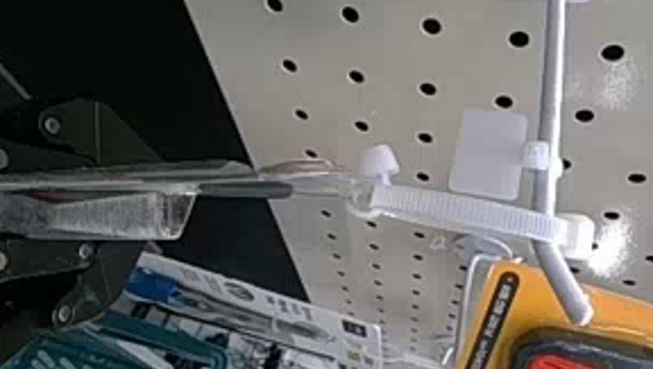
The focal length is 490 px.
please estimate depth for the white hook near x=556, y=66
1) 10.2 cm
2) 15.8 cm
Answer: 1
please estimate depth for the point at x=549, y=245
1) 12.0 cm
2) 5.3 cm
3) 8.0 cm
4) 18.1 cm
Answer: 3
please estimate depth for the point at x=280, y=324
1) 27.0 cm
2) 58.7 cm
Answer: 1
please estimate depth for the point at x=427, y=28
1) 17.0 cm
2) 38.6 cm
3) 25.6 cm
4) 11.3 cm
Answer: 1
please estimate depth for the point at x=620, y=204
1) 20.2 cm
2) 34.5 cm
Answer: 1
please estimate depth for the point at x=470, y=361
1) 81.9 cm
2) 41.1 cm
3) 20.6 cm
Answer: 3
